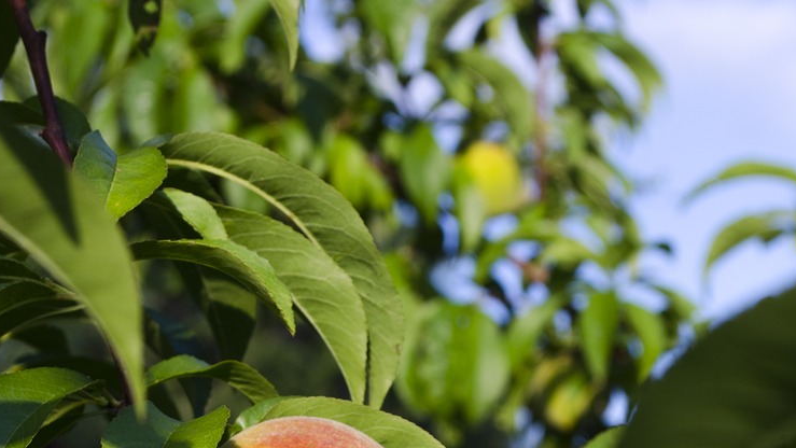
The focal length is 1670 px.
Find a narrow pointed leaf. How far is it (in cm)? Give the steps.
Position in the image: (318, 227)
Opposite edges: (219, 134), (403, 335)
Size in pixels = √((403 − 219)² + (335 − 134)²) = 273 px
True size ≈ 8.5 cm
Depth = focal length × true size ÷ size in pixels = 1670 × 8.5 ÷ 273 = 52.0 cm
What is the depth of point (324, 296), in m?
0.502
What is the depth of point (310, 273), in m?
0.502
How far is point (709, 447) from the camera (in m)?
0.276
